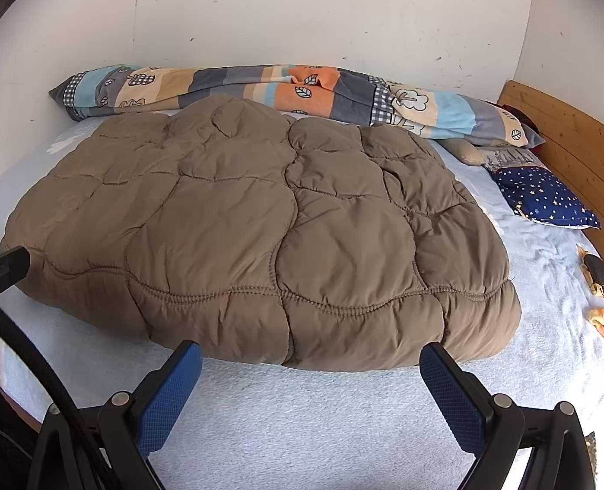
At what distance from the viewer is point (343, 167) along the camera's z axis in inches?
9.10

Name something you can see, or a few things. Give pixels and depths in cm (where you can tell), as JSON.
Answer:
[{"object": "wooden headboard", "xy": [596, 163]}, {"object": "jacket", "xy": [251, 237], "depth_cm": 15.6}, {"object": "navy starred pillow", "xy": [545, 198]}]

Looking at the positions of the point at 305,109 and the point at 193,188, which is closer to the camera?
the point at 193,188

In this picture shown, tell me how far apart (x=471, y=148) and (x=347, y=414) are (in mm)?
825

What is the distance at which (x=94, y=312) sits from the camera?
138mm

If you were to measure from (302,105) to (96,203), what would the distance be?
0.676 meters

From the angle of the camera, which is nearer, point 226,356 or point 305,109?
point 226,356

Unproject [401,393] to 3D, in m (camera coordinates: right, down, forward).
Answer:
(0.081, 0.121, 0.181)

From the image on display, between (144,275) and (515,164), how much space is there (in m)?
0.931

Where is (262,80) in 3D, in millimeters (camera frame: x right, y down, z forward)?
(-121, -504, 685)

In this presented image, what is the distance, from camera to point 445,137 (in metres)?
0.710

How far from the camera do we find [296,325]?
139 millimetres

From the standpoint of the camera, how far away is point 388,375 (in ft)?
0.627

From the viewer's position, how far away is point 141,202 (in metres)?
0.168

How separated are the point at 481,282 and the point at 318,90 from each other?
725mm

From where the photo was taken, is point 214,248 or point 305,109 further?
point 305,109

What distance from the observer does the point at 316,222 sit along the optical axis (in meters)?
0.173

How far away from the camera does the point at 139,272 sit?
0.137 m
